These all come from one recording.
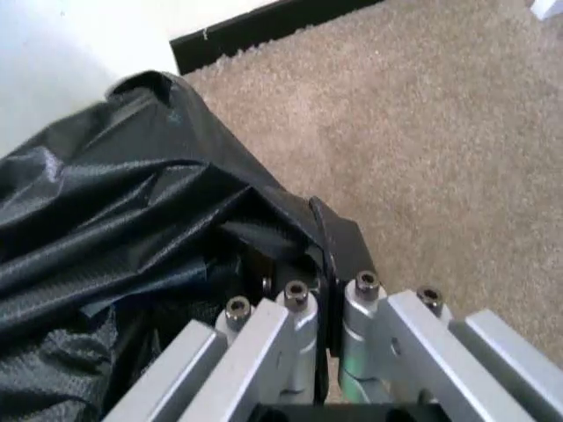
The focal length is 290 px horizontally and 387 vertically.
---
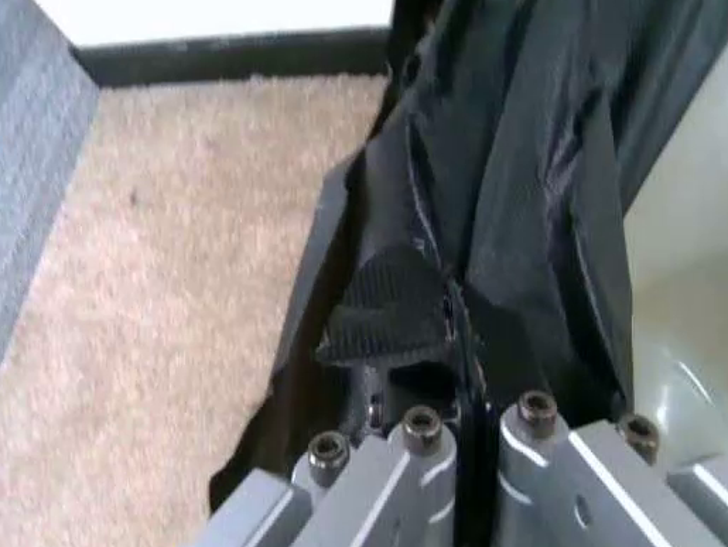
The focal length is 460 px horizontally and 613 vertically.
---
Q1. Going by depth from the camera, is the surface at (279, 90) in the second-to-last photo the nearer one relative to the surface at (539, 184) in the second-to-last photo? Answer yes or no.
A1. no

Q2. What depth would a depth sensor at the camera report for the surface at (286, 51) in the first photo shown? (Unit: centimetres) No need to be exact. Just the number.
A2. 52

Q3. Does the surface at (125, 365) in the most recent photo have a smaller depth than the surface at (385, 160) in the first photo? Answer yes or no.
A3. no

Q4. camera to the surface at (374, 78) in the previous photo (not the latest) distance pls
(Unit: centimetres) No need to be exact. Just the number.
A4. 47

